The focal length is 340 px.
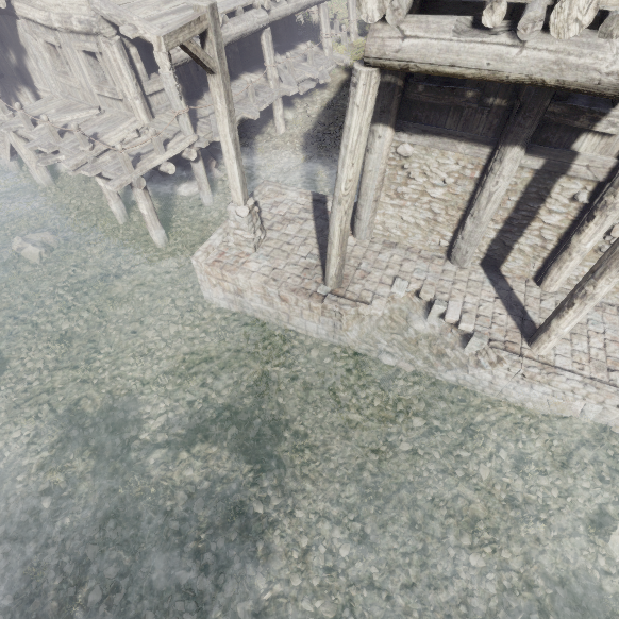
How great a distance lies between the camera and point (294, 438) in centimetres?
740

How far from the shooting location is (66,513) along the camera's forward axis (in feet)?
21.7

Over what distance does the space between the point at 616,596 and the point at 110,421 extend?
33.7 ft

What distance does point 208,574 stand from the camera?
586 cm

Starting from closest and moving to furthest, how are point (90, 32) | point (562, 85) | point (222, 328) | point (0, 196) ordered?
point (562, 85), point (222, 328), point (90, 32), point (0, 196)

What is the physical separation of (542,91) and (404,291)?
170 inches

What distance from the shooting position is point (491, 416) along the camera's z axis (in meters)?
7.45

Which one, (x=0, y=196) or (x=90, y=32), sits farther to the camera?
(x=0, y=196)

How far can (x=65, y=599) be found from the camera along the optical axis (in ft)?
18.8

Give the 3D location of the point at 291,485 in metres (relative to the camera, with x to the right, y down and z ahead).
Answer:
(-0.35, 3.59, 6.80)

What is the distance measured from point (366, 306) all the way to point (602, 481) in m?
5.78

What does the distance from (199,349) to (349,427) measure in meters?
4.38

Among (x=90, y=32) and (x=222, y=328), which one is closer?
(x=222, y=328)

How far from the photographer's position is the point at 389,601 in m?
5.56

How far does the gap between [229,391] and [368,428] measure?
3392 millimetres

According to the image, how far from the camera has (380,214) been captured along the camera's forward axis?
8921 millimetres

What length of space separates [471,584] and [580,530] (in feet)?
7.66

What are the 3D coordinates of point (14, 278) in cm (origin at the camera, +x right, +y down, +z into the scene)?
(-951, -99, 1111)

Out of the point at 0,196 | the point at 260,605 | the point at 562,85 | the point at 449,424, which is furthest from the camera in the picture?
the point at 0,196

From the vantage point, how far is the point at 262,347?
8.93m

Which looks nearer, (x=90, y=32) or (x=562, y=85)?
(x=562, y=85)

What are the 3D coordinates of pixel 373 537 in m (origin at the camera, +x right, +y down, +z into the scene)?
(1.19, 4.23, 6.14)

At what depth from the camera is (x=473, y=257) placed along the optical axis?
8.74 metres
